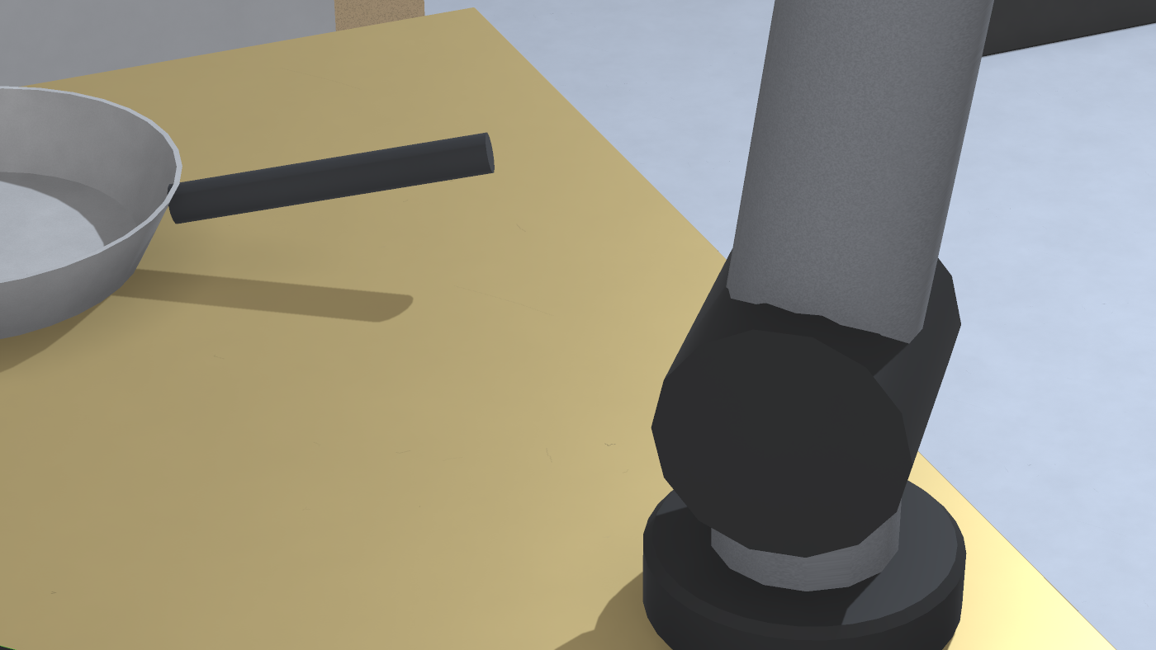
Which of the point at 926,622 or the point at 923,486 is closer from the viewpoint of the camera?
the point at 926,622

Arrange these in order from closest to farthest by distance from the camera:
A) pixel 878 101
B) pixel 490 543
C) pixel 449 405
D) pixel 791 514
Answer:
pixel 878 101
pixel 791 514
pixel 490 543
pixel 449 405

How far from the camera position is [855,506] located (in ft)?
3.478

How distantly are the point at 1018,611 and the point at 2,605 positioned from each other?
44.1cm

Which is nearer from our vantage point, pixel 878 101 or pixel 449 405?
pixel 878 101

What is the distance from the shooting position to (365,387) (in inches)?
51.96

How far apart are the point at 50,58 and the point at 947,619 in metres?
1.081

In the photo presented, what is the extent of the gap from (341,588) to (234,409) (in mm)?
163

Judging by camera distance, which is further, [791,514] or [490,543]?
[490,543]

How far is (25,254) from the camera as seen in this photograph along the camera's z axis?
1433 millimetres

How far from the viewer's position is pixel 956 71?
99.7 cm

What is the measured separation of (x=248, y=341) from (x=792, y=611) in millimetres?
382

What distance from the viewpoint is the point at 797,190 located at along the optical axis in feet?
3.350

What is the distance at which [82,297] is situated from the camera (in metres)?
1.373

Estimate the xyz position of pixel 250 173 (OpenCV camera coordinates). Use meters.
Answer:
(-0.172, -0.080, 1.408)

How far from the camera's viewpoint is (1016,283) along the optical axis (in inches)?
112.03

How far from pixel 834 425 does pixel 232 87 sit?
26.85 inches

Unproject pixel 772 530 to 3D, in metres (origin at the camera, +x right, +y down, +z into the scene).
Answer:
(0.078, 0.083, 1.077)

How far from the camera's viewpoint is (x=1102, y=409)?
2625mm

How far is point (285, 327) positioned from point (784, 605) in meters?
0.377

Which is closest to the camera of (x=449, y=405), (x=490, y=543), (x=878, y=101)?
(x=878, y=101)

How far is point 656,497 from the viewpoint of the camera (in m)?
1.233

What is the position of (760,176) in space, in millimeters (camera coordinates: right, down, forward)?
(71, -58, 1037)
